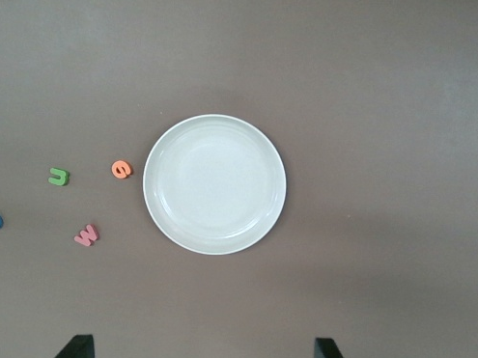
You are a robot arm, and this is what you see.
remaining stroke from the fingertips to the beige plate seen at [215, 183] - 382 millimeters
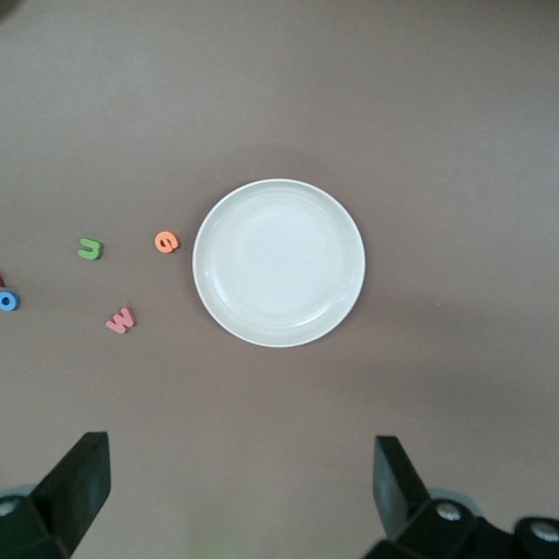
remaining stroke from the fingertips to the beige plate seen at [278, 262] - 384 millimeters
